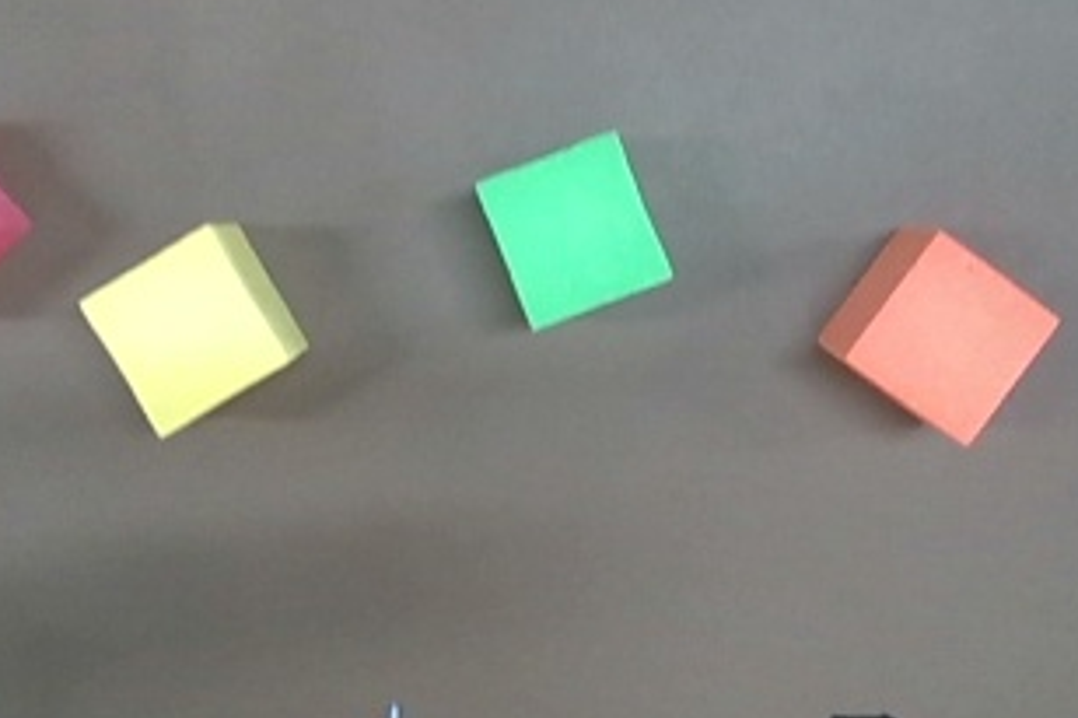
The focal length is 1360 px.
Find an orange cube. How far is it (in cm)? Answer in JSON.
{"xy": [943, 334], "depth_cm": 51.9}
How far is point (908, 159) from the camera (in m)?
0.577
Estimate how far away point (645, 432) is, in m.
0.584
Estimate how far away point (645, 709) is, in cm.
58.7
